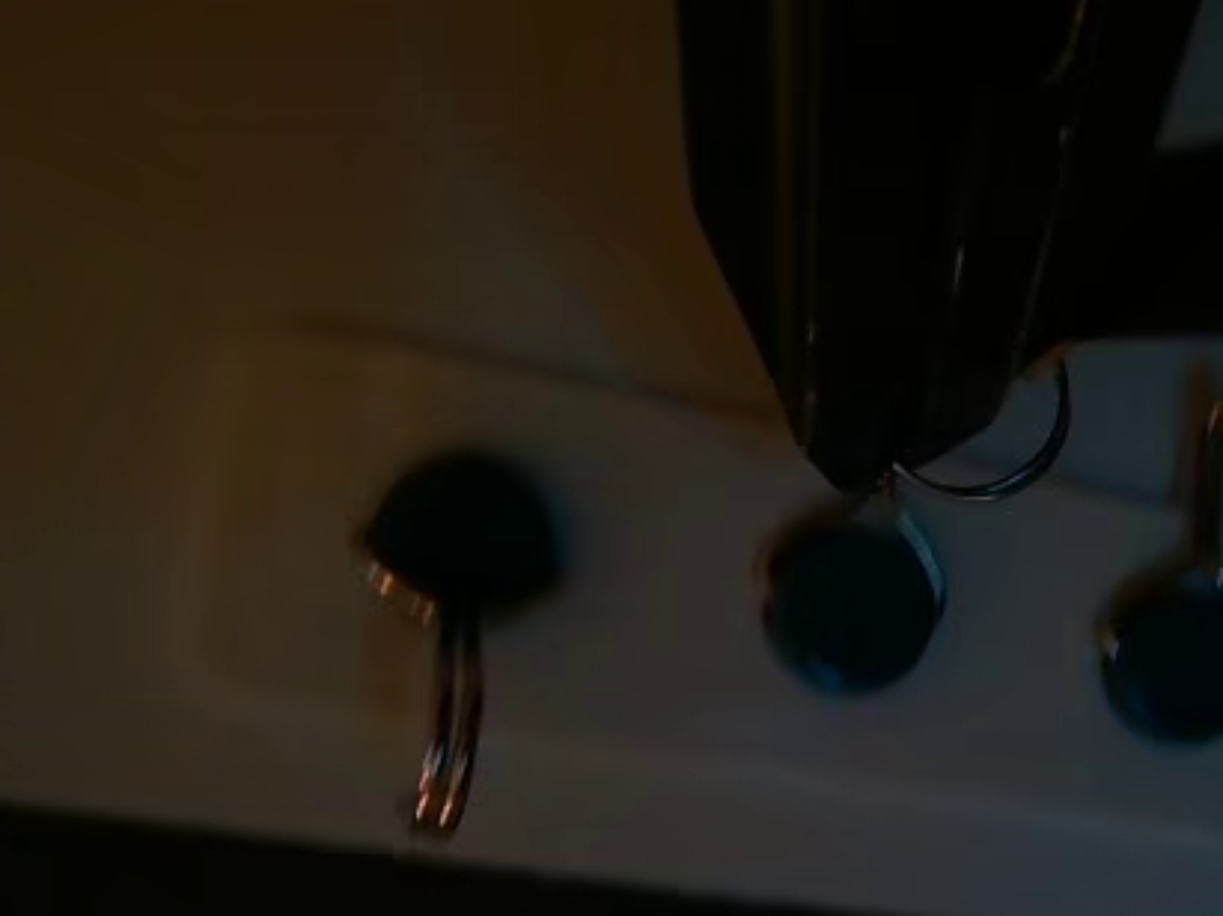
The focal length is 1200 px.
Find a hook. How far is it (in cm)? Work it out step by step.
Position in the image: (852, 590)
Edge pixels: (768, 639), (936, 555)
Size in pixels = √((936 - 768)² + (639 - 555)²) = 188 px
Real size ≈ 2.3 cm
Depth = focal length × real size / size in pixels = 1200 × 2.3 / 188 = 14.7 cm
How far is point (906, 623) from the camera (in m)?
0.148
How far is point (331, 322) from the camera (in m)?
0.131
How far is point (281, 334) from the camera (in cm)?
13.1
